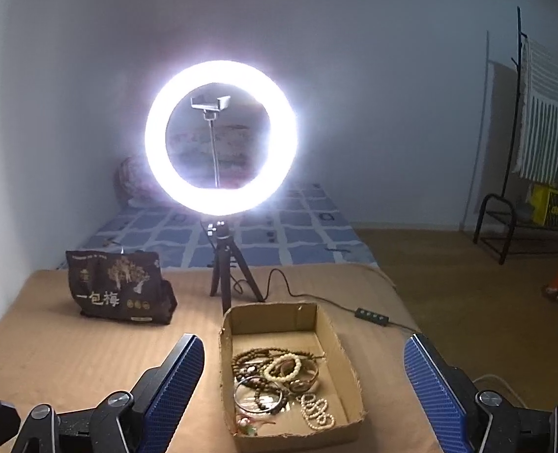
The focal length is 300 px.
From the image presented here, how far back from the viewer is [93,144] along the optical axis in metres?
1.007

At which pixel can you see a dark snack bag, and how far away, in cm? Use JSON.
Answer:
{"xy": [121, 288], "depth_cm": 53.6}

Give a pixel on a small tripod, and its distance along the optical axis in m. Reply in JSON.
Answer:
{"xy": [224, 263], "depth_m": 0.550}

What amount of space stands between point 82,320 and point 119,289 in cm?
13.2

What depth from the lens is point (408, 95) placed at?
5.370 feet

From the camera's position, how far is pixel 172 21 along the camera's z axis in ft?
4.541

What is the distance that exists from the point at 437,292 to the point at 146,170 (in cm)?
142.9

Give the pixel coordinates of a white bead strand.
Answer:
(317,411)

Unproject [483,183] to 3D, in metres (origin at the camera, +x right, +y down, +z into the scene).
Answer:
(1.493, -0.357, 1.858)

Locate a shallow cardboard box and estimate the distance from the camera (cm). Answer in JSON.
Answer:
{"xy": [339, 362], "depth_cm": 41.3}

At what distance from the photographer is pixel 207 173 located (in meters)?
0.507

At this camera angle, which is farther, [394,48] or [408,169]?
[408,169]

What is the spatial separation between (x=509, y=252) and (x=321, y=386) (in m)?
1.891

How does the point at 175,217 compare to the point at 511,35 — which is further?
the point at 511,35

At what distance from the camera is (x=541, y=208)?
1.483m

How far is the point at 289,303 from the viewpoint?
1.717 feet

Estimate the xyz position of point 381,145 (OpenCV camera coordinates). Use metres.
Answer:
(0.624, -0.511, 1.752)

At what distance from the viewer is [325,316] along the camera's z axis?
0.491 m

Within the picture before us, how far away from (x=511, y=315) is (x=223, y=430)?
4.346 feet

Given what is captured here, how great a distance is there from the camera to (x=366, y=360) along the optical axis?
462 mm

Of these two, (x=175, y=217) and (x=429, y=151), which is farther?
(x=429, y=151)
